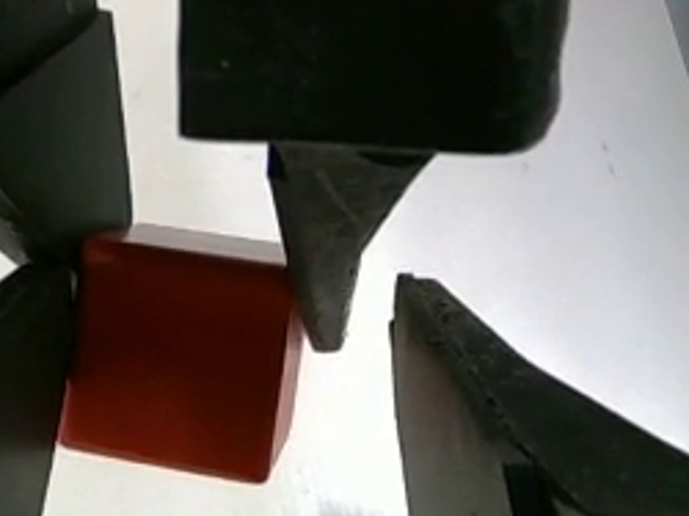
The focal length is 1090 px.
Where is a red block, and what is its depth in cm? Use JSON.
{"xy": [191, 340], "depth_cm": 14.7}
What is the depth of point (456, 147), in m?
0.062
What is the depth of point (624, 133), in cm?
36.8
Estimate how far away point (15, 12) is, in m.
0.132
